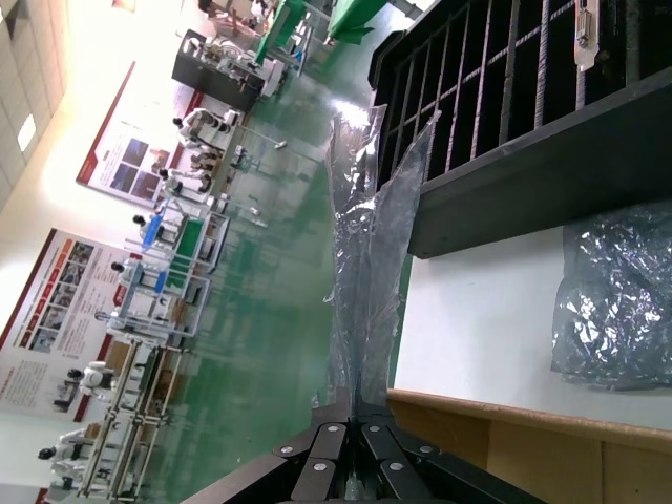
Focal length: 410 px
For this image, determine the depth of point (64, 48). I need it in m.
6.275 m
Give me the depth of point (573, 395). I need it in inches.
15.1 in
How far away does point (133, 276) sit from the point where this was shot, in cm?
597.4 cm
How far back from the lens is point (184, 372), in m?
6.091 m
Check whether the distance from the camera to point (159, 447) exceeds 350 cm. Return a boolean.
True
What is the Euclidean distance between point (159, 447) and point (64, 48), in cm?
618.9 cm
